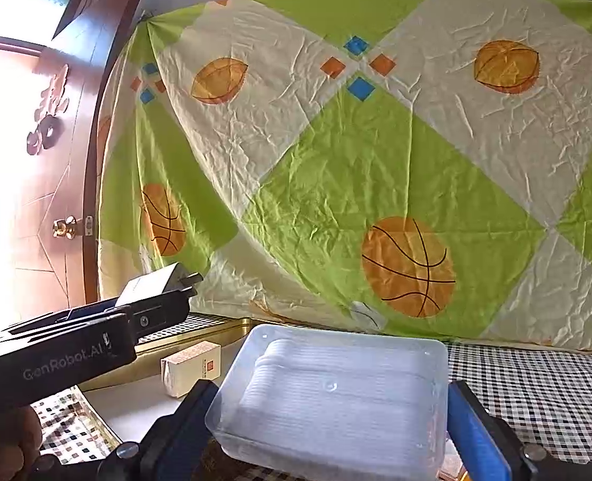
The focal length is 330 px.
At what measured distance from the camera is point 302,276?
575 mm

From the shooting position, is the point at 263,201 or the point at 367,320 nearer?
the point at 367,320

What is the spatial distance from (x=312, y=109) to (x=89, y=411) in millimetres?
545

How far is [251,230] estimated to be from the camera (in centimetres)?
61.1

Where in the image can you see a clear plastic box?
(334,405)

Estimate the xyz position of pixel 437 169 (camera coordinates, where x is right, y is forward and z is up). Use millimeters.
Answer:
(220, 475, 120)

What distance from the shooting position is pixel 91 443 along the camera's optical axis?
0.200 metres

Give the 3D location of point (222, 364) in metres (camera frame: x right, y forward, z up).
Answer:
(-0.098, 0.388, -0.155)

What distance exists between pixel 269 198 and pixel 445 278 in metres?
0.330

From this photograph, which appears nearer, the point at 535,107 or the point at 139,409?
the point at 139,409

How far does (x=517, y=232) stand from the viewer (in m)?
0.425

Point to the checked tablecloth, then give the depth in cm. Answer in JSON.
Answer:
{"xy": [590, 407], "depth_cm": 21.7}

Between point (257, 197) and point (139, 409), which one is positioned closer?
point (139, 409)

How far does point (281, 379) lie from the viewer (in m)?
0.110

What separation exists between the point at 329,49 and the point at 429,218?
371 mm

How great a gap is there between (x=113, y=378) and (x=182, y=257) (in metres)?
0.385

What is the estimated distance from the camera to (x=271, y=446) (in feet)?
0.284

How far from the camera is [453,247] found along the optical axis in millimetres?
464

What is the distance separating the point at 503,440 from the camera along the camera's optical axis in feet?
0.198
